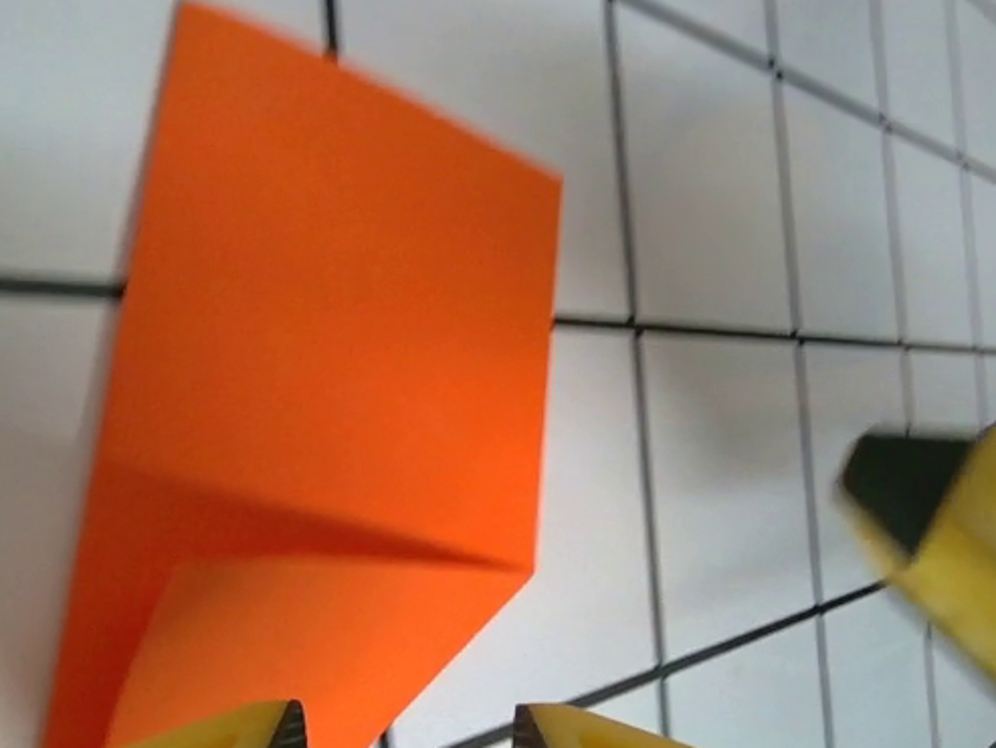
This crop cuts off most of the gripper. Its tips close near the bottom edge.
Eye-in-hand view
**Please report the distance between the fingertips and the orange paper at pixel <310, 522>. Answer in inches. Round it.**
roughly 3 inches

